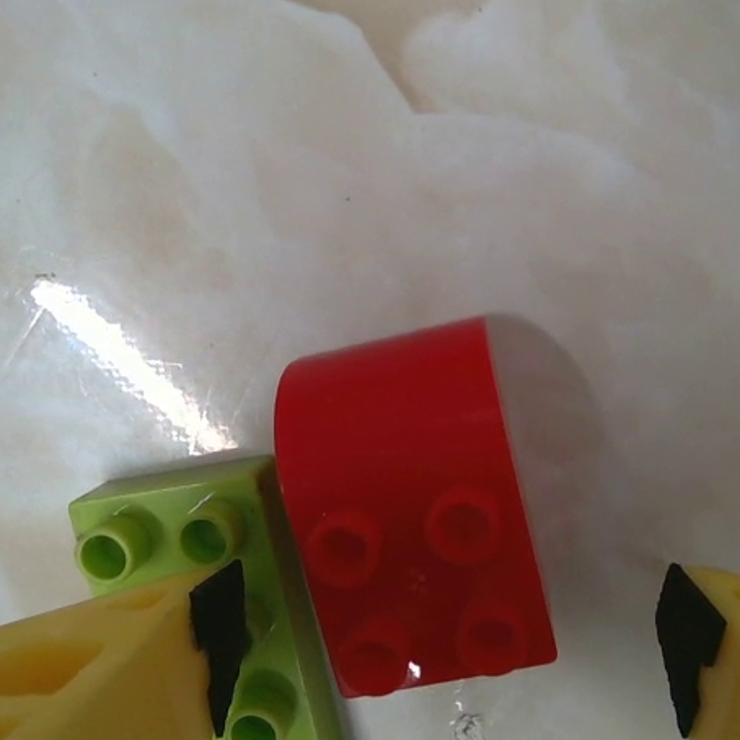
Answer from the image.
According to the camera on the gripper, do we move up or down to point at the red lego seen at column 413, row 514? Reply in plain English. -> Direction: up.
Shift the hand to face the lime lego seen at column 170, row 546: how much over and up or down? Reply in plain English. -> About 4.3 cm to the left and 0.3 cm up.
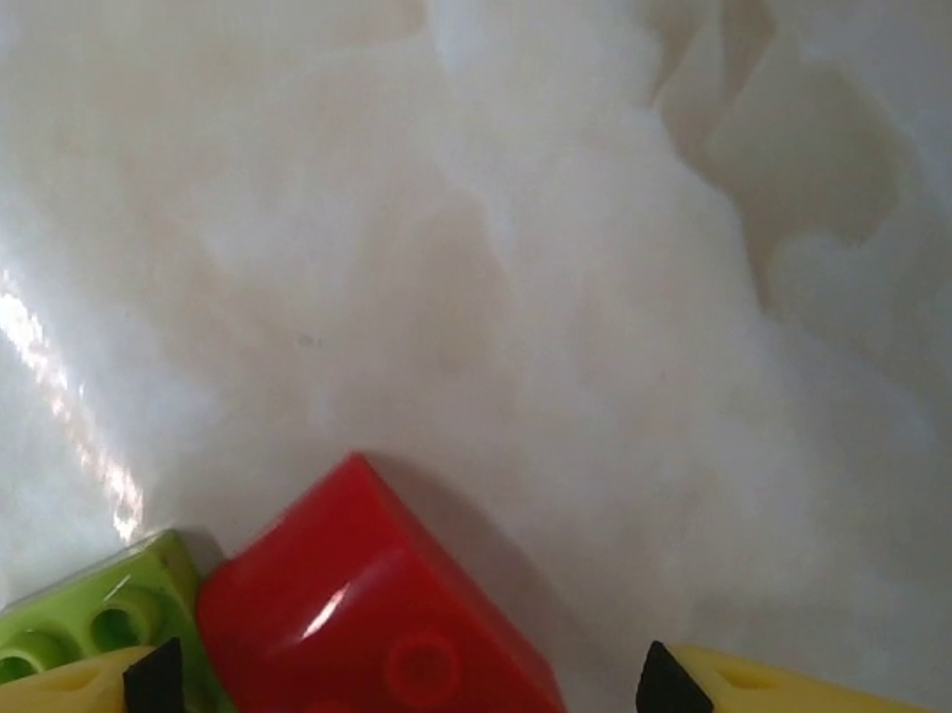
Shift the hand to face the red lego seen at column 389, row 667: how much over and up or down? Reply in plain English. -> About 0.3 cm to the left and 0.5 cm up.
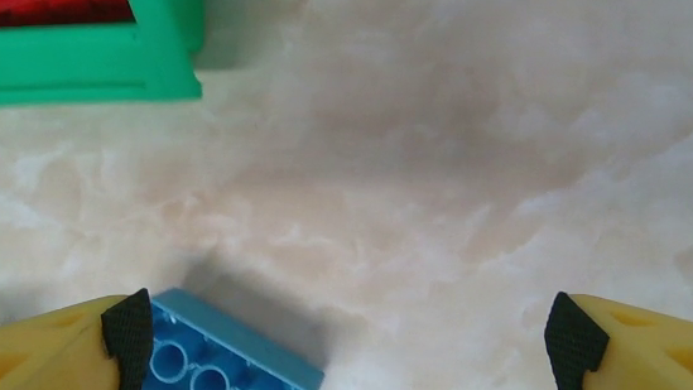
Shift the hand to face the blue brick seen at column 225, row 374: how much over and up or down? Reply in plain English. -> About 3.8 cm to the left and 6.5 cm down.
